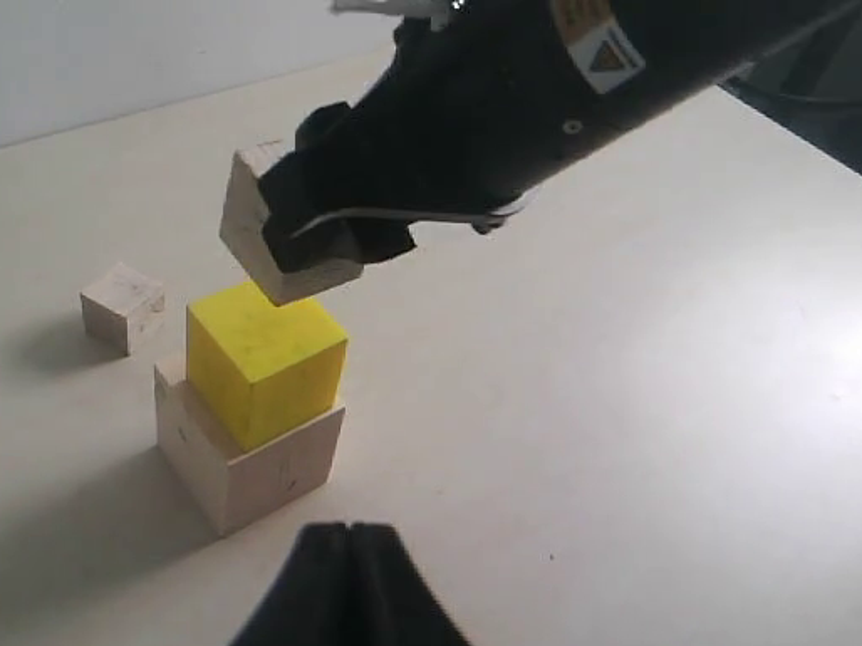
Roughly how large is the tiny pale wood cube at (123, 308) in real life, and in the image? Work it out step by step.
Physical size ≈ 5.5 cm
Edges: (85, 288), (158, 326)
Size in the image = √((158 − 85)² + (326 − 288)²) = 82 px
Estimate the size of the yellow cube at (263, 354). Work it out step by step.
Physical size ≈ 8.6 cm
Edges: (196, 390), (331, 319)
Size in the image = √((331 − 196)² + (390 − 319)²) = 153 px
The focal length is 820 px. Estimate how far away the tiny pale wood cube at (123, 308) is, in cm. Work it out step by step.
Depth = focal length × physical size / size in the image = 820 × 5.5 / 82 = 55.0 cm
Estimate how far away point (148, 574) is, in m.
0.466
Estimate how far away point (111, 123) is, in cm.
74.1
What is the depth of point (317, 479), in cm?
51.2
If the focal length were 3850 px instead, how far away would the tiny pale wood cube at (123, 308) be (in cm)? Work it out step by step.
Depth = focal length × physical size / size in the image = 3850 × 5.5 / 82 = 258.2 cm
